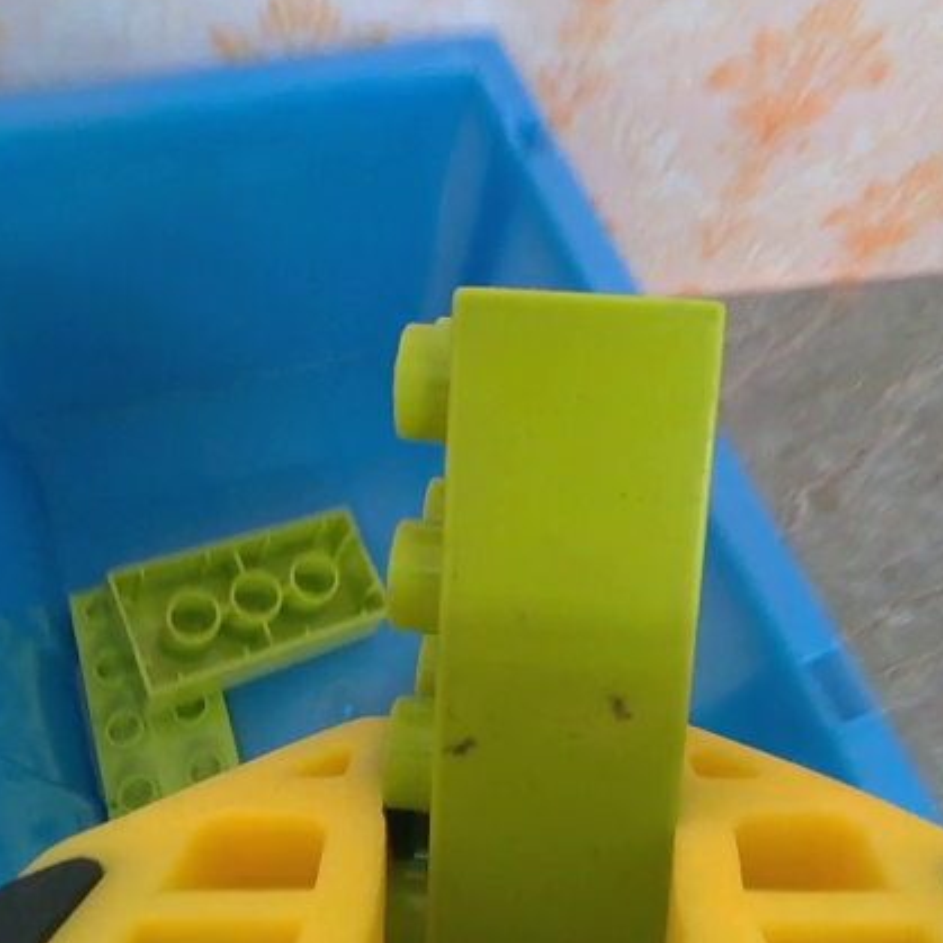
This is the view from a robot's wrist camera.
Is the horizontal gap from the wallpaper near (883, 102) to the left edge bigger than half the image width?
A: no
B: yes
B
Would the centre of the photo get closer to the wallpaper near (883, 102) if the wallpaper near (883, 102) were nudged slightly leftward?
A: yes
B: no
A
